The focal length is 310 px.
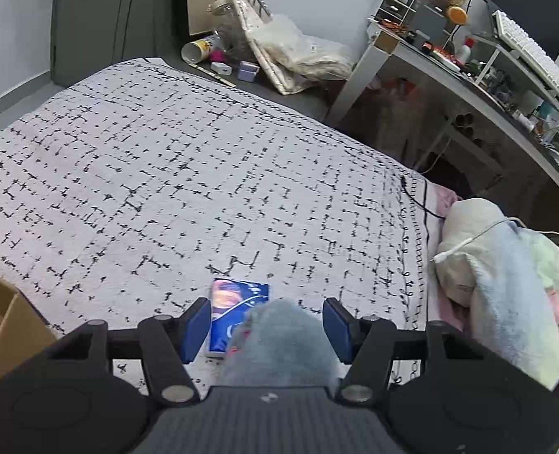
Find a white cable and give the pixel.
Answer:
(473, 241)

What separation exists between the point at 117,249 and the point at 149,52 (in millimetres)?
1060

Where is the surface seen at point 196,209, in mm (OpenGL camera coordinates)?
(-91, 19, -330)

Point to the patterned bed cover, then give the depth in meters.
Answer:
(189,183), 0.352 meters

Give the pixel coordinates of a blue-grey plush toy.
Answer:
[279,343]

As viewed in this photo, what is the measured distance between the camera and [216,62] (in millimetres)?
674

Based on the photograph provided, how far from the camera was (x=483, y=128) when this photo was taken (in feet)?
2.49

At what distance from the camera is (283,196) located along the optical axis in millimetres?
388

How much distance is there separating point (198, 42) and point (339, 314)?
2.518 feet

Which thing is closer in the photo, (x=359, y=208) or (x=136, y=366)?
(x=136, y=366)

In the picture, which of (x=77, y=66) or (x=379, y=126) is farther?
(x=77, y=66)

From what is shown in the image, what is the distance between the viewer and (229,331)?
9.12 inches

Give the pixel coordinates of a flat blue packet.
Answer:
[238,306]

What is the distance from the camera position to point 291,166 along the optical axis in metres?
0.44

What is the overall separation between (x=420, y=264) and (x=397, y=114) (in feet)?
1.90

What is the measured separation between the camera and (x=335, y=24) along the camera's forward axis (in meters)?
0.78

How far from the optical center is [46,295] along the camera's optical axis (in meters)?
0.21

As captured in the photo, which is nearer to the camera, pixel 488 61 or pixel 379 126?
pixel 488 61

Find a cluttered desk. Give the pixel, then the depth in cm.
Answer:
(477, 93), 49.1 cm

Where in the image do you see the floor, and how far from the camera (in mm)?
[316, 102], 723 mm

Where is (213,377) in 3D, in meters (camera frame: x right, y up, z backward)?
(-0.052, -0.121, -0.221)

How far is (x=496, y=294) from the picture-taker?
0.946 feet

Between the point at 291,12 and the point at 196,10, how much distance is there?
33.4 centimetres
